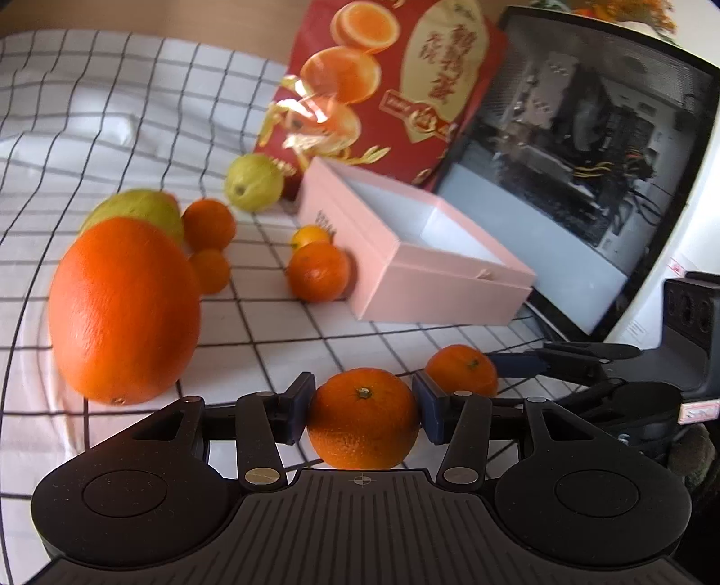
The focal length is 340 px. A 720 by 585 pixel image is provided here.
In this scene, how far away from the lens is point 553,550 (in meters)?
0.036

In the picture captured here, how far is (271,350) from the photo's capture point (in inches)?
7.39

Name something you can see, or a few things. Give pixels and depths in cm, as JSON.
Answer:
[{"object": "red printed fruit carton", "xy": [387, 85], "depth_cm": 34.3}, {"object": "black grid", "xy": [111, 112], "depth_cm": 24.1}, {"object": "dark monitor", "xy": [585, 156], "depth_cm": 36.1}, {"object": "small mandarin", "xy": [363, 418], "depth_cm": 11.3}]

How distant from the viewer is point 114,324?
8.9 centimetres

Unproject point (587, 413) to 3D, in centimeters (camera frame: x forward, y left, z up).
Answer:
(12.5, -10.6, -5.5)

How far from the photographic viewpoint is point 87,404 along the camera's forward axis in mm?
106

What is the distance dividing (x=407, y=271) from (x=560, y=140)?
0.331 meters

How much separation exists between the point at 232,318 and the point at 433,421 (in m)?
0.138

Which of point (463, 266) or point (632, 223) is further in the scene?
point (632, 223)

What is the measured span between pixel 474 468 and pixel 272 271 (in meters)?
0.222

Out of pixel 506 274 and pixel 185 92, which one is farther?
pixel 185 92

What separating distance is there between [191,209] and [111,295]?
149mm

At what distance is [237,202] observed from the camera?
0.981 ft

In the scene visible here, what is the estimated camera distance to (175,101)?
12.60 inches

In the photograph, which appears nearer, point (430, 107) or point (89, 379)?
point (89, 379)

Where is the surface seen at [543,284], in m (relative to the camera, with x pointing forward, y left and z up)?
(0.370, -0.223, 0.016)

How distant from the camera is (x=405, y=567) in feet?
0.125

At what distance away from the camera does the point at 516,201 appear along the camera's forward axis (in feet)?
1.306
